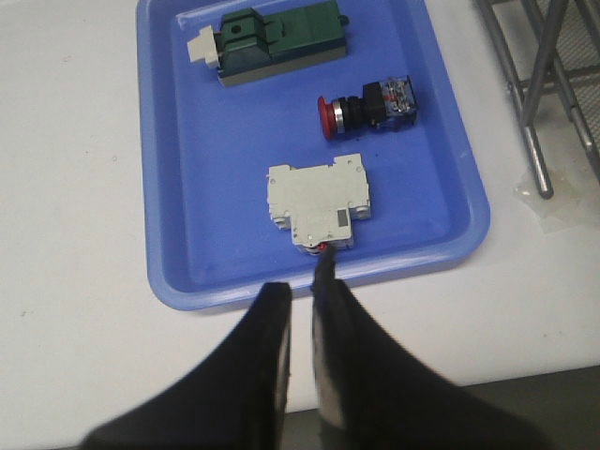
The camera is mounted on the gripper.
Relative to the camera, the white block at x=319, y=202 sits at a depth of 33.6 centimeters.
From the viewpoint of this photo, the green block at x=271, y=42 is 39.0 centimeters away.
The button at x=367, y=107 sits 35.9 centimeters from the camera.
The photo places the blue tray at x=178, y=188 at a depth of 39.0 centimeters.
Straight-line distance, point x=7, y=236 to the blue tray at x=178, y=188: 16.5 centimeters.
From the lens, point x=7, y=236 is about 41.6 centimeters away.
The camera is separated from point x=477, y=236 by 31.6 centimeters.
